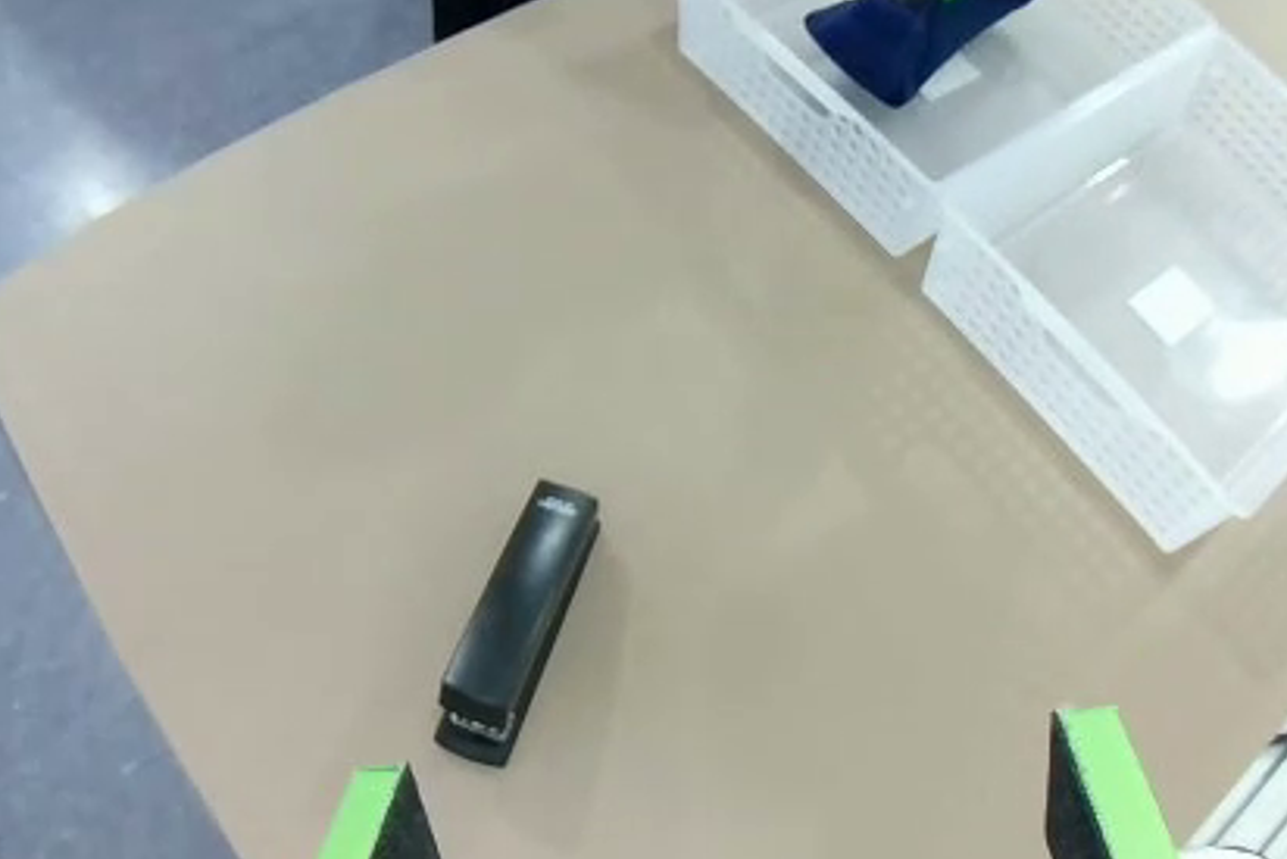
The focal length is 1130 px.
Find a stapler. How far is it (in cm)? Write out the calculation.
Location: (520, 616)
Endpoints: (461, 753), (567, 490)
Apparent size = √((567 − 461)² + (753 − 490)²) = 284 px
Real size ≈ 11.9 cm
Depth = focal length × real size / apparent size = 1130 × 11.9 / 284 = 47.3 cm
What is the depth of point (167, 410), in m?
0.527
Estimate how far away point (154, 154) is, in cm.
176.9
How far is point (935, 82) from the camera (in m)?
0.666
